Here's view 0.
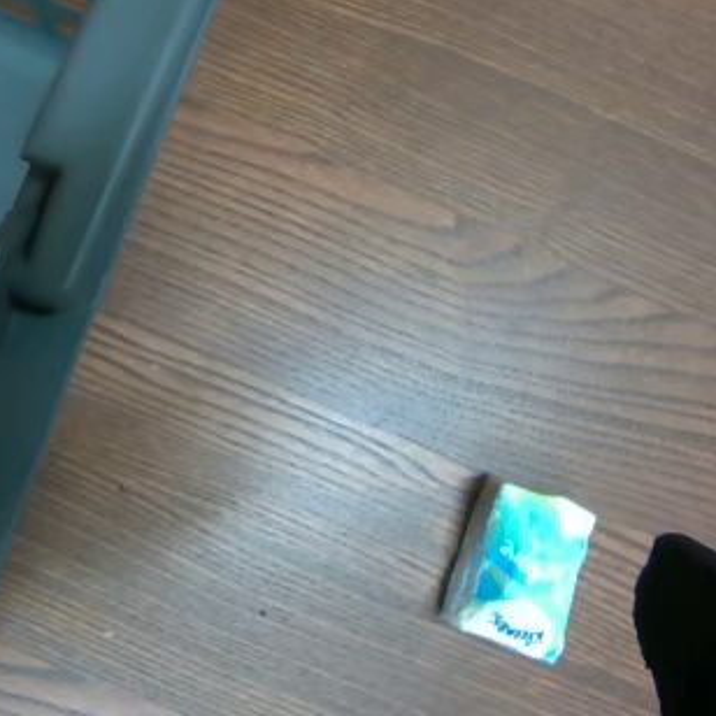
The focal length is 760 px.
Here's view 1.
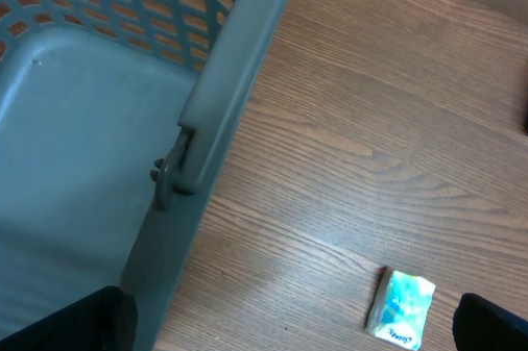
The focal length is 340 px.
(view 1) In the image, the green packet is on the right.
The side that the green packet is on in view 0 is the right.
